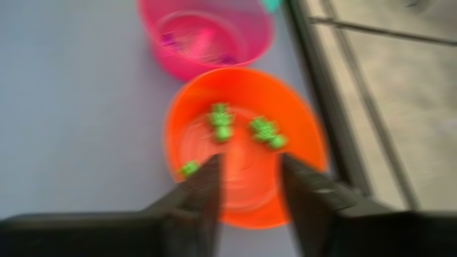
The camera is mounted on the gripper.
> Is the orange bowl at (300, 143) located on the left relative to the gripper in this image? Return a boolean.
false
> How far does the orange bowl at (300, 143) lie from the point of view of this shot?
about 194 mm
